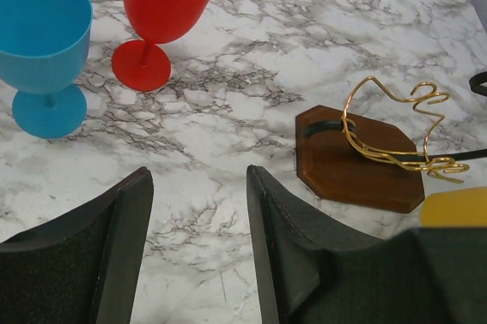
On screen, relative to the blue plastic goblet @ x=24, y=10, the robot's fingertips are lower.
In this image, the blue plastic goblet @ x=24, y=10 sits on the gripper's left.
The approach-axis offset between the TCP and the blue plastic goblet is 165mm.
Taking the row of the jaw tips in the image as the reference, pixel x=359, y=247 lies below it.
